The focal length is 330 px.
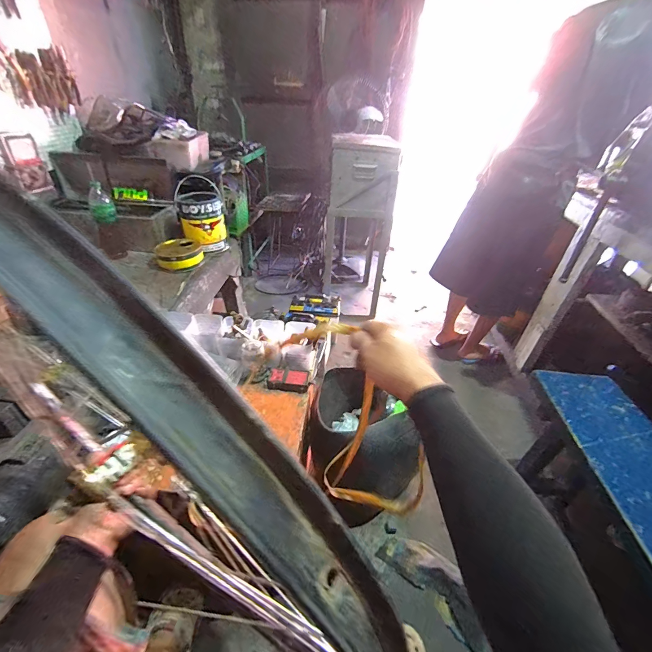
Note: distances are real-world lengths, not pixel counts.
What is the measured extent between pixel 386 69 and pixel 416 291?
138.3cm

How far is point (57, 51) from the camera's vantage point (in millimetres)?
1263

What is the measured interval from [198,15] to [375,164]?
1648 mm

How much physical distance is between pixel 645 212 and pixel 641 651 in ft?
3.67

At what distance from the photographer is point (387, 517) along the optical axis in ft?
3.48

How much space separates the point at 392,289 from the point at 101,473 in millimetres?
2082

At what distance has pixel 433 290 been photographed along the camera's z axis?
7.555 feet

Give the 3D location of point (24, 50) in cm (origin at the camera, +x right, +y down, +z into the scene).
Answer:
(-104.1, -94.7, 114.2)

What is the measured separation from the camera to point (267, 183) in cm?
243.0

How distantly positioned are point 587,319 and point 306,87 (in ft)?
7.24

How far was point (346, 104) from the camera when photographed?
1796mm

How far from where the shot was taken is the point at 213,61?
2.21 metres

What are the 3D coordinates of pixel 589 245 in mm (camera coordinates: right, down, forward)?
(953, -291, 1198)

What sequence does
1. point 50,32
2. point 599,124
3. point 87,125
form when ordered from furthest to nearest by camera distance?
point 87,125
point 50,32
point 599,124

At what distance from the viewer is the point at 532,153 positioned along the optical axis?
1.15 metres

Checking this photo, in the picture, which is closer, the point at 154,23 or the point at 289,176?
the point at 154,23

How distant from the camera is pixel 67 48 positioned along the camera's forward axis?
1.35 meters

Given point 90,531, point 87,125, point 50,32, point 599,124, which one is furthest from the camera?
point 87,125

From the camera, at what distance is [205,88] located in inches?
89.36

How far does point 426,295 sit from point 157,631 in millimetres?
2012

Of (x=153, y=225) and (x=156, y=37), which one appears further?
(x=156, y=37)

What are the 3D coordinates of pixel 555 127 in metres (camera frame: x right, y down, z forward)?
(0.749, -0.648, 1.082)

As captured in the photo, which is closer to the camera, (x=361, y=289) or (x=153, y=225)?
(x=153, y=225)
